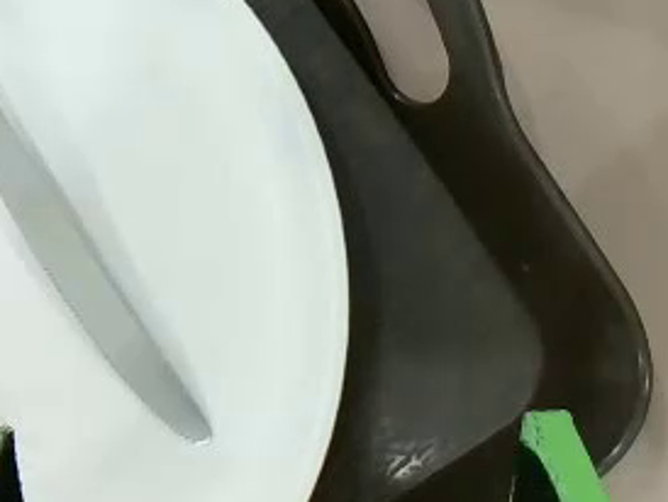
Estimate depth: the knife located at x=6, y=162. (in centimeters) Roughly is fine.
23 cm
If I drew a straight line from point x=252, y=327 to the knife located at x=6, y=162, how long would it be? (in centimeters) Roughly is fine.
8 cm
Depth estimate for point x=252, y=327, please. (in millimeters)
225 mm
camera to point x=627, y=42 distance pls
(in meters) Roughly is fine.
0.24 m
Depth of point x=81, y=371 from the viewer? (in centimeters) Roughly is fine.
23 cm
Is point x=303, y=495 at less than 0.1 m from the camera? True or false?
False
